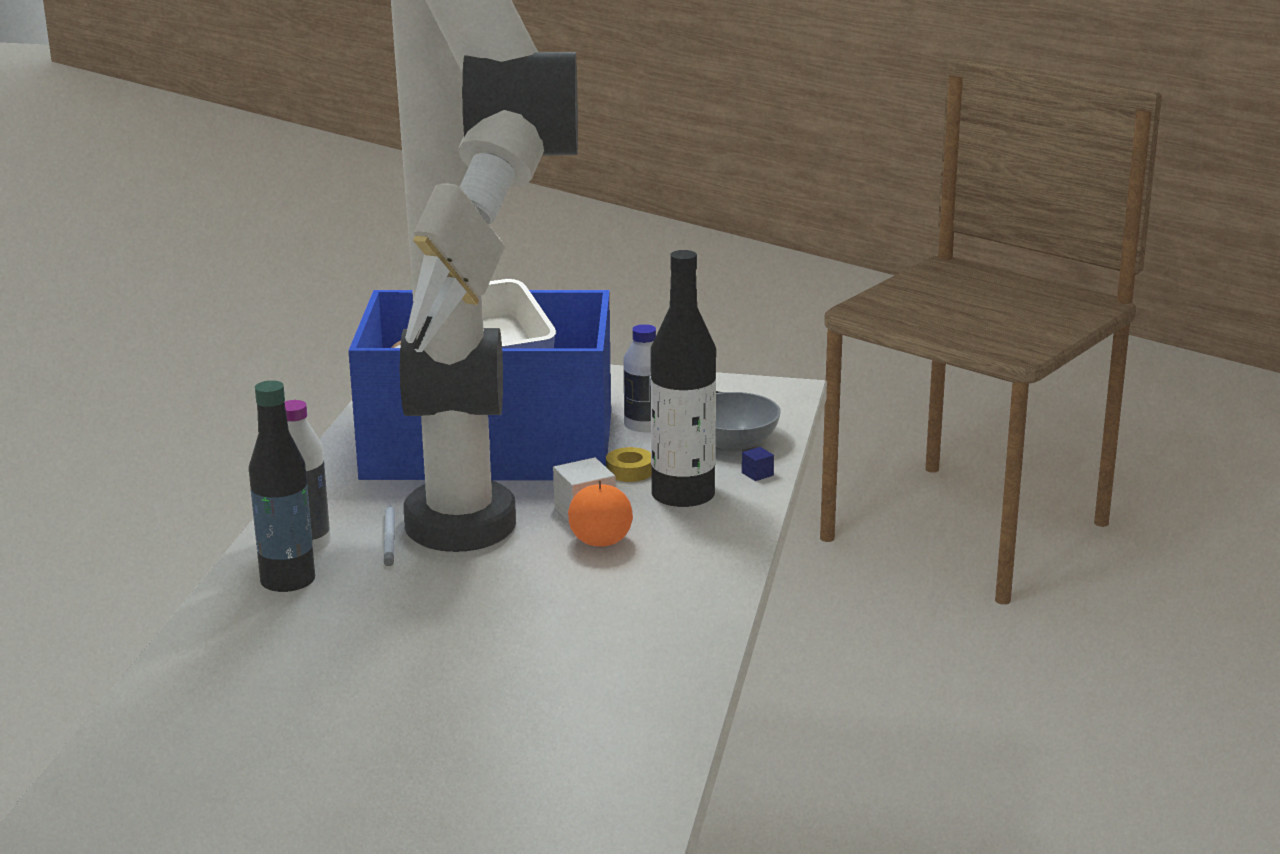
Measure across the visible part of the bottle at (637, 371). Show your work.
Actual size ≈ 13.8 cm
Opposite edges: (635, 430), (640, 325)
Apparent size = √((640 - 635)² + (430 - 325)²) = 105 px
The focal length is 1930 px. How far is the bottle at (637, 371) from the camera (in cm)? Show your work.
Distance = focal length · actual size / apparent size = 1930 · 13.8 / 105 = 253.7 cm
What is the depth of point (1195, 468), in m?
3.950
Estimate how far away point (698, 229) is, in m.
5.325
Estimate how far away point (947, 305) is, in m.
3.530
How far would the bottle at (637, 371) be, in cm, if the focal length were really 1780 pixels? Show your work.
Distance = focal length · actual size / apparent size = 1780 · 13.8 / 105 = 233.9 cm
